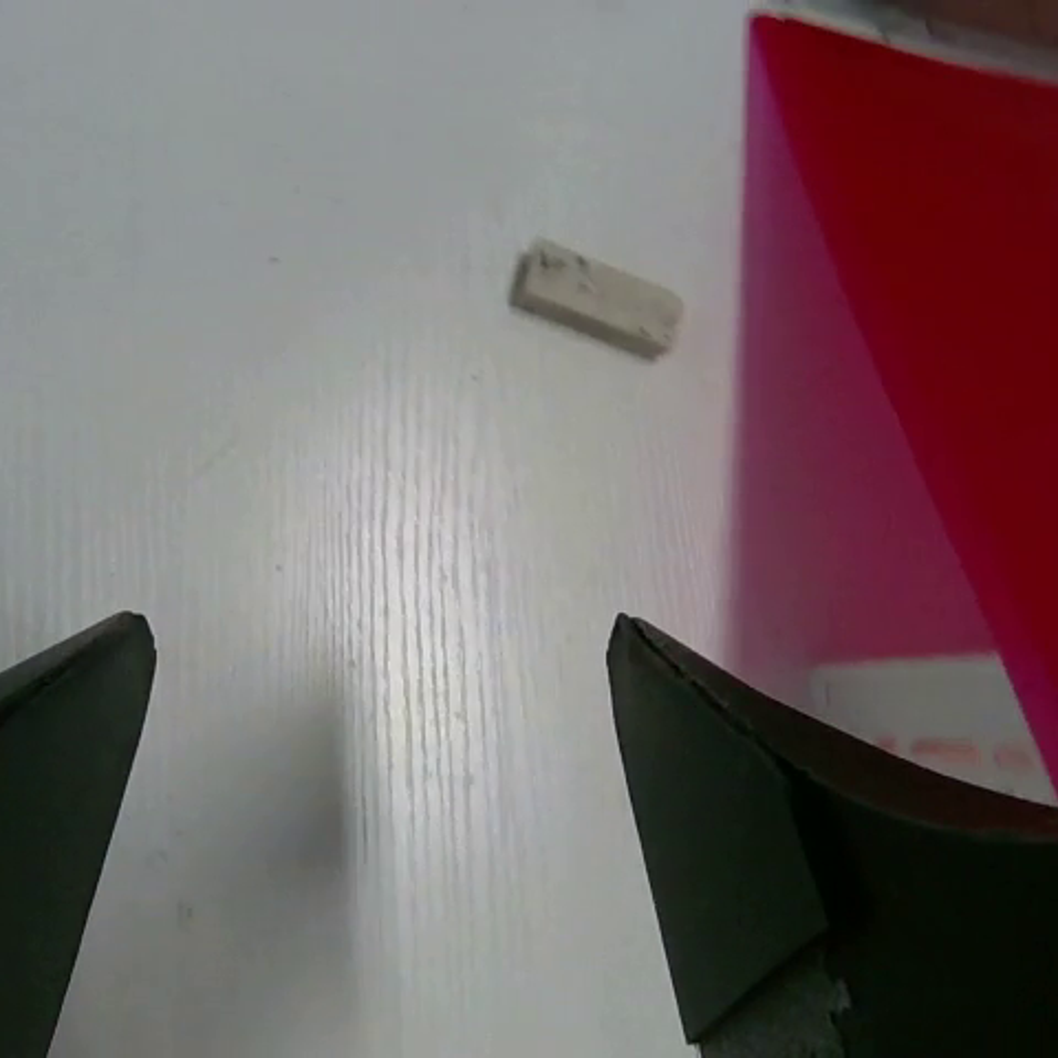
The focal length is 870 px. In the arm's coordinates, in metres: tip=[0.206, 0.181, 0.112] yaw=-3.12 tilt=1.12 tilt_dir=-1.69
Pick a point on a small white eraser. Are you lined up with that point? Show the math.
Small white eraser: pixel (622, 309)
Spot straight below the gripper: (295, 672)
Gap right in the picture: about 0.100 m
Gap up in the picture: about 0.119 m
Picture right, in the arm's axes = (cos(yaw), sin(yaw)) = (cos(-3.12), sin(-3.12)) = (-1.000, -0.022)
Picture up, in the arm's axes = (-sin(yaw), cos(yaw)) = (0.022, -1.000)
Move = gap right * picture right + gap up * picture up = 0.100 * (-1.000, -0.022) + 0.119 * (0.022, -1.000) = (-0.097, -0.121) m
New position = tip + move = (0.206, 0.181) + (-0.097, -0.121) = (0.109, 0.060) m
Distance to move = sqrt((-0.097)^2 + (-0.121)^2) = 0.155 m
Lined up (within 0.02 m)? 0.155 >= 0.02, so no
